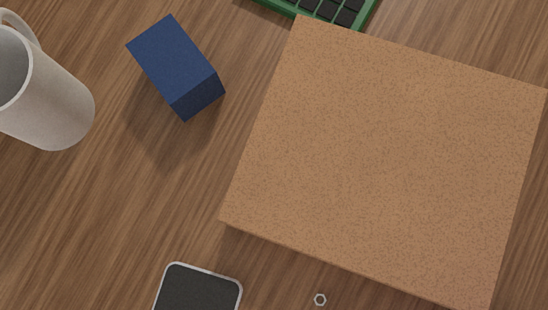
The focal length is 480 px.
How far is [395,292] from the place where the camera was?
0.404 meters

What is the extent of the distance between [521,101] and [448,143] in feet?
0.226

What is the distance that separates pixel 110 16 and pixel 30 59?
14.3 centimetres

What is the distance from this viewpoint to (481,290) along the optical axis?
35.2cm

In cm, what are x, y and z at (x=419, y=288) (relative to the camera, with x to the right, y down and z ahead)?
(10.8, 10.0, 35.5)

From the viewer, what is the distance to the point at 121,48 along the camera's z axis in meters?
0.472

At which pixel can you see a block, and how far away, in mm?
(176, 67), 408 mm

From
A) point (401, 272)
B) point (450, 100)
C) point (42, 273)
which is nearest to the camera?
point (401, 272)

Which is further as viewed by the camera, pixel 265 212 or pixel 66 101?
pixel 66 101

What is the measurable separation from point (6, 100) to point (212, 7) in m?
0.212

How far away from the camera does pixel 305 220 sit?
1.221ft

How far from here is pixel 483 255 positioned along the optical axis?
1.173ft

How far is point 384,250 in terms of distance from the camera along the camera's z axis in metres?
0.363

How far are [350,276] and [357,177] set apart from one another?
9.2cm

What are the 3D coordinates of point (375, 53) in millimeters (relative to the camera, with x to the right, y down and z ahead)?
(85, -85, 399)

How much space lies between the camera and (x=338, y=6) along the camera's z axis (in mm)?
452

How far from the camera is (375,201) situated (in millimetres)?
372

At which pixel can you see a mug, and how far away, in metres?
[44, 94], 0.374 metres

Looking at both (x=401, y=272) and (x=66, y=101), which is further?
(x=66, y=101)
